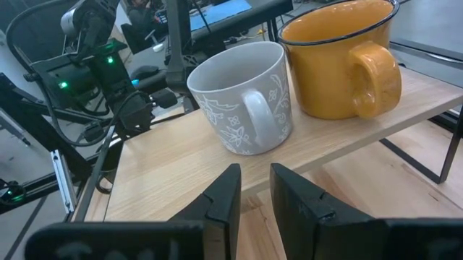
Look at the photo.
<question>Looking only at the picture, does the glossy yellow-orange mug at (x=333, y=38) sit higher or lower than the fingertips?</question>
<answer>Higher.</answer>
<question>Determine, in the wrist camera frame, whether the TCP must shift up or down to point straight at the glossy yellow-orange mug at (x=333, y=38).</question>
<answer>Up.</answer>
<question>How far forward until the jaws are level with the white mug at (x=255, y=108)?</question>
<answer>75 mm.</answer>
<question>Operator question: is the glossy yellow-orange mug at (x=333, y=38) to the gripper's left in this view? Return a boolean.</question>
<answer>False</answer>
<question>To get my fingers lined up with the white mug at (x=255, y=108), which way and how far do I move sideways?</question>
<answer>7 mm to the right.</answer>
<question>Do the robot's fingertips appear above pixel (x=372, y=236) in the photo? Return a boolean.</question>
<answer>True.</answer>
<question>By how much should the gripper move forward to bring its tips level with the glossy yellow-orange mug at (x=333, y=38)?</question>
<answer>114 mm.</answer>
